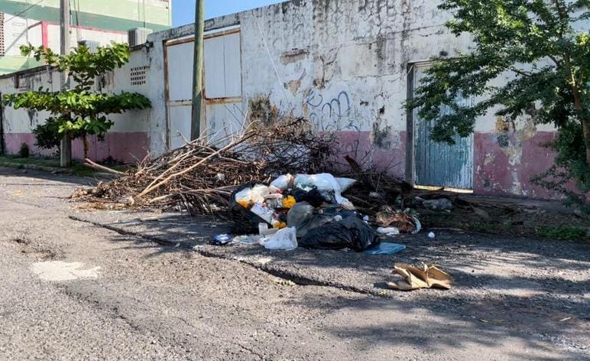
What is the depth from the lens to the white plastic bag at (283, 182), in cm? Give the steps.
Edge pixels: (272, 186), (291, 174)
Physical size across the line of sight ~ 36.1 cm
Size in the image = sqrt((291 - 272)**2 + (186 - 174)**2) = 22 px
Focal length ~ 550 px
Distance = focal length * physical size / size in the image = 550 * 36.1 / 22 = 902.5 cm
